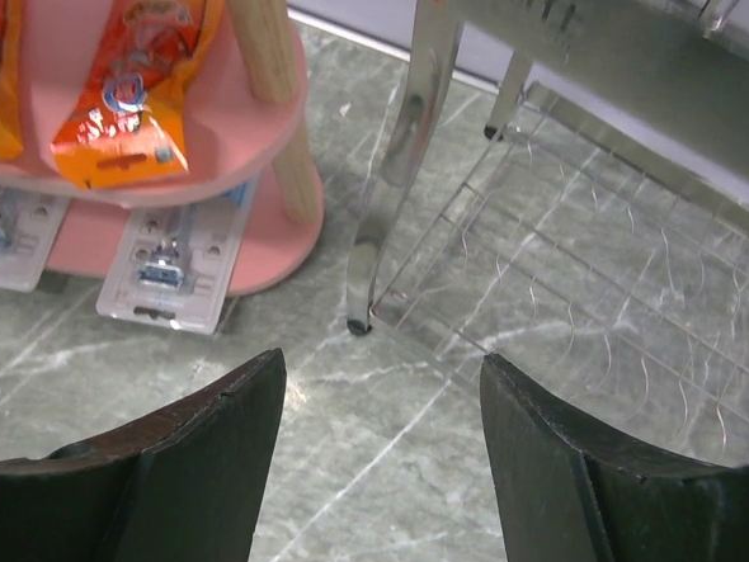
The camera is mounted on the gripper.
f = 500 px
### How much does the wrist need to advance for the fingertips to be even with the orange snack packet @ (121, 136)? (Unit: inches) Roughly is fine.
6

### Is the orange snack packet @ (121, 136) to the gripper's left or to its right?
left

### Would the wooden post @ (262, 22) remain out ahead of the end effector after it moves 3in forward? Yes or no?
yes

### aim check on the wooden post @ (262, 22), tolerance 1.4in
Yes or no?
no

